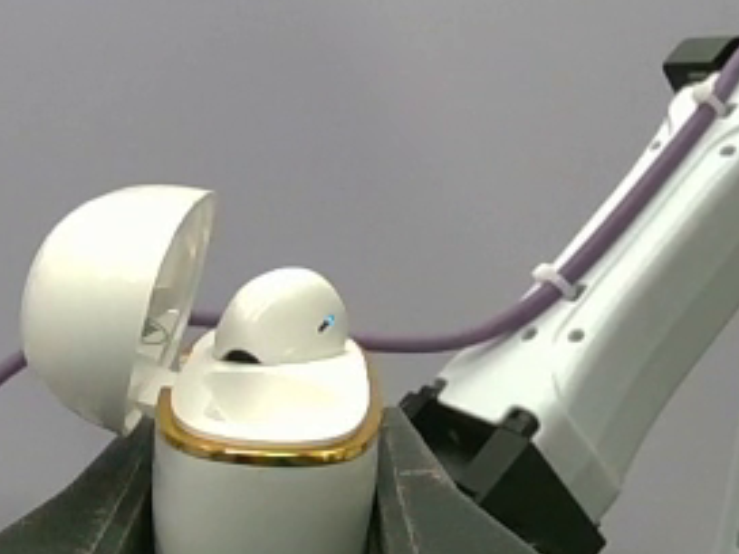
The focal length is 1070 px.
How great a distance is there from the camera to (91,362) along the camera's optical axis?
119 millimetres

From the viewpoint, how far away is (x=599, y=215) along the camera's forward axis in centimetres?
40.1

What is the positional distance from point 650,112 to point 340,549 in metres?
0.698

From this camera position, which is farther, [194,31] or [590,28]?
[194,31]

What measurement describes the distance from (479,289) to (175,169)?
0.269 meters

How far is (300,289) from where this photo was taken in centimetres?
12.7

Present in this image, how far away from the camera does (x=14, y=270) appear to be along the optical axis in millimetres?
931

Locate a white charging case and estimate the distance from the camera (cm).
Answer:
(264,547), 10.3 cm

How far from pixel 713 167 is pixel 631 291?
0.059 metres

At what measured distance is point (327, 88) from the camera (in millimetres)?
827

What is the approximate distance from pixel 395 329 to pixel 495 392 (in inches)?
18.56

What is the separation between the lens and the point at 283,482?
0.103m

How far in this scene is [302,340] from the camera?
0.124 meters

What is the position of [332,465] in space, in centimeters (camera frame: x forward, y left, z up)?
(10.5, 0.4, -1.9)

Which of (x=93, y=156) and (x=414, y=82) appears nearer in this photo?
(x=414, y=82)

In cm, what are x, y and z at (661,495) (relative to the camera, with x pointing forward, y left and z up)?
(79.9, -21.7, -16.3)

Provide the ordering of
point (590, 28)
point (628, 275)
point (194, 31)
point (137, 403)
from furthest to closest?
1. point (194, 31)
2. point (590, 28)
3. point (628, 275)
4. point (137, 403)

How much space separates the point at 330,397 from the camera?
115 mm
